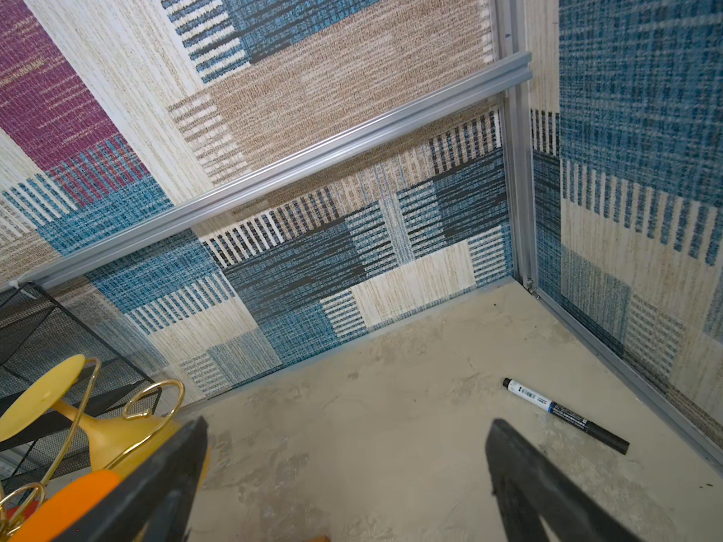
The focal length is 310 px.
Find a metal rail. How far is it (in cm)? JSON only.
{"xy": [509, 72], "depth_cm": 39.7}
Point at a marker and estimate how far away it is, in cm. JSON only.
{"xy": [587, 426], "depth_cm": 38.4}
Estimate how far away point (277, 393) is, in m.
0.629
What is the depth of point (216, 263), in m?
0.572
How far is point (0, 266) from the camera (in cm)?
51.2
